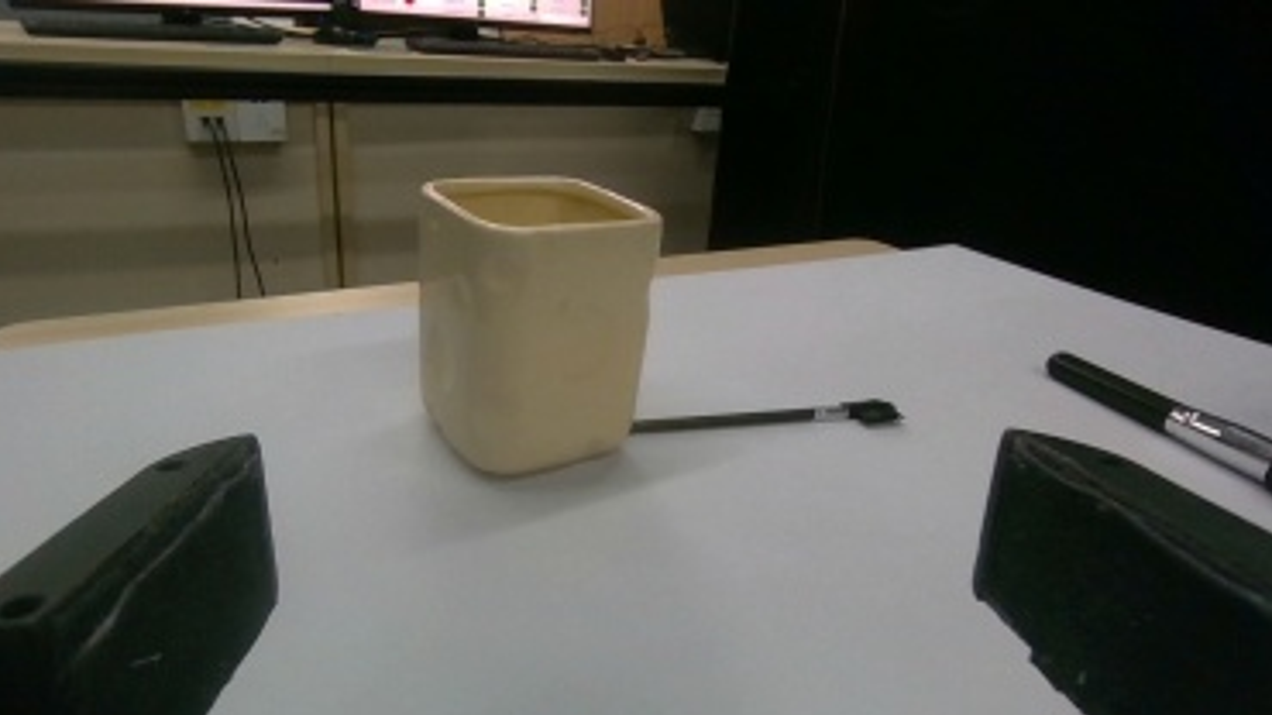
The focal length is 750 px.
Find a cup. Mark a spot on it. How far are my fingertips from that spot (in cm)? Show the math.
Where the fingertips would meet: pixel (614, 461), depth ≈ 11.4 cm
Cup: pixel (541, 317), depth ≈ 28.0 cm
Forward = object depth - fingertip depth = 28.0 - 11.4 = 16.6 cm
Right of the fingertips ≈ -1.3 cm
Down from the fingertips ≈ -4.3 cm
Straight-line distance = sqrt(forward^2 + right^2 + down^2) = sqrt(16.6^2 + (-1.3)^2 + (-4.3)^2) = 17.2 cm
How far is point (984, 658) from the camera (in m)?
0.246
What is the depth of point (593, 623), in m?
0.248
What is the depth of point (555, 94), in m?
1.226
